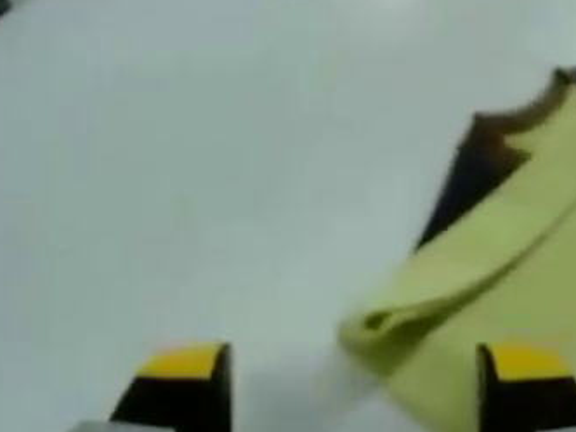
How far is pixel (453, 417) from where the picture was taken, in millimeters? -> Depth: 118 mm.
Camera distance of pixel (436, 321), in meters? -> Close to 0.138 m.
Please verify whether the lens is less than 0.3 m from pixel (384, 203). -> Yes
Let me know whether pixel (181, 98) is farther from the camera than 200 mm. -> Yes
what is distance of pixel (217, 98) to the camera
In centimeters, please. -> It's roughly 24.5 cm from the lens.
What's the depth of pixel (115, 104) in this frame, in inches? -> The camera is 10.3 in from pixel (115, 104).
